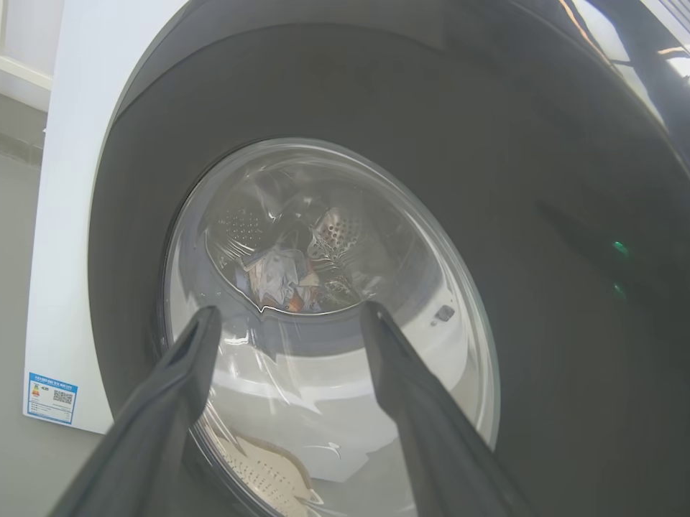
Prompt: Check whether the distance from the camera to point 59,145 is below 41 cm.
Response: yes

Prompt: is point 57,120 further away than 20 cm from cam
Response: yes

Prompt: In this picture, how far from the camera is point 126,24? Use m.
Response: That's 0.231 m.

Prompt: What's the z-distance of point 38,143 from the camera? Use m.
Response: Its depth is about 0.808 m.

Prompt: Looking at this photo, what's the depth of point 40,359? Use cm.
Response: It's roughly 40.7 cm from the lens.

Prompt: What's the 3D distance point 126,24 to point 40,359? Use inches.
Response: Estimated: 16.7 in.

